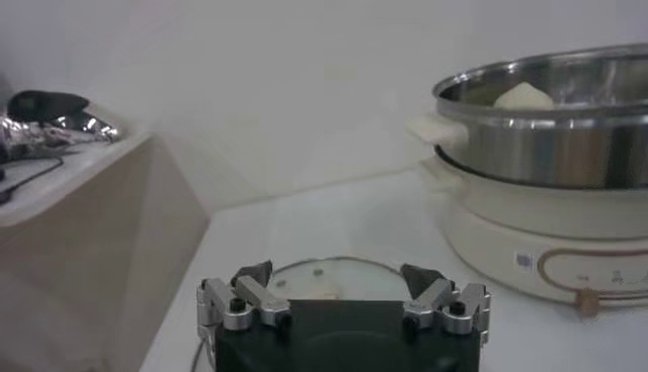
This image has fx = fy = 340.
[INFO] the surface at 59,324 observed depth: 84 centimeters
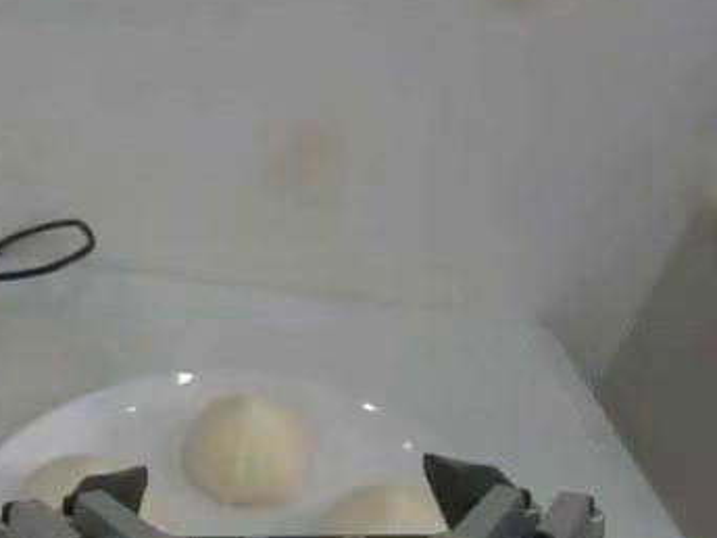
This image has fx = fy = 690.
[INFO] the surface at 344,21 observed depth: 62 centimeters
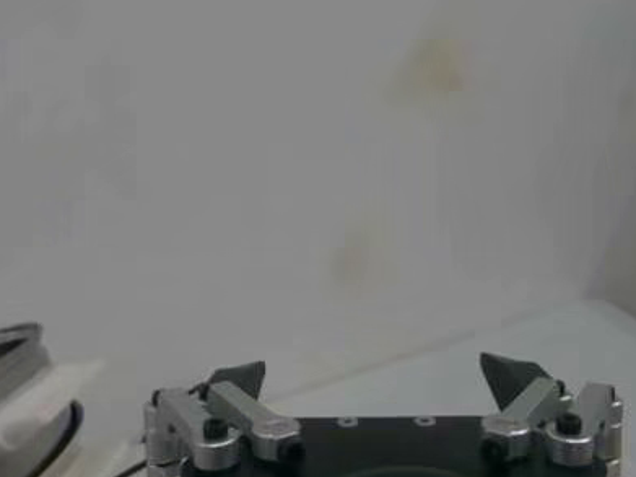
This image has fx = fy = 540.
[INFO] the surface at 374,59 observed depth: 59 centimeters
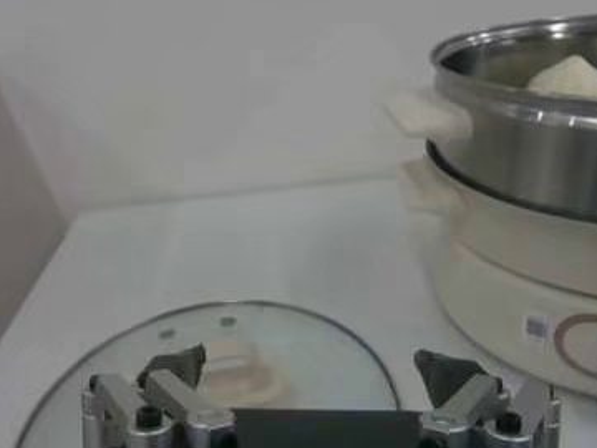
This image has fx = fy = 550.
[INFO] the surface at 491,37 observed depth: 49 centimeters
